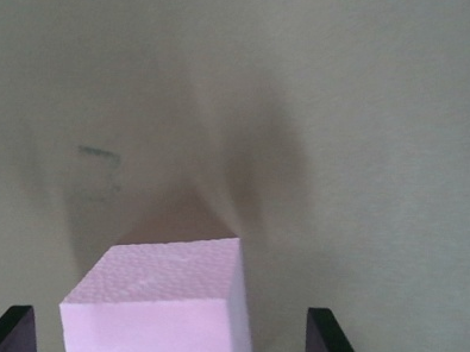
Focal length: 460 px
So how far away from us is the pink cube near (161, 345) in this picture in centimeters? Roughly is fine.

about 15 centimetres

